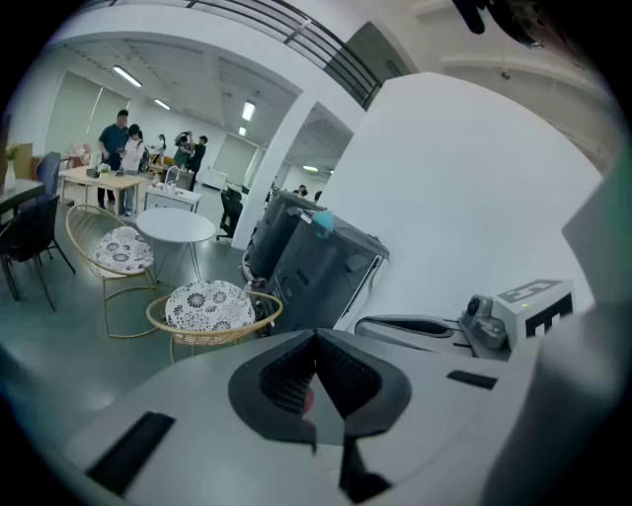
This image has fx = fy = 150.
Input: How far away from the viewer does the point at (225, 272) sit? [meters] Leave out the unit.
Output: 1.6
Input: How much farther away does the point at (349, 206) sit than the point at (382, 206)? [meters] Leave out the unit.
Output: 0.3
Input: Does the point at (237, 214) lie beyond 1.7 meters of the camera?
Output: Yep
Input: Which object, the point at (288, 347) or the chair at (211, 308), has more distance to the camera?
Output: chair at (211, 308)
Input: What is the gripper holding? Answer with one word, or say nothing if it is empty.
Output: Nothing
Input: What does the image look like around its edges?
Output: The corners are dark and the view is curved, as with a fisheye lens.
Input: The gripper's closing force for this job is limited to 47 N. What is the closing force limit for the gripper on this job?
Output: The closing force limit is 47 N.
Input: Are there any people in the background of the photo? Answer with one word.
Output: Yes
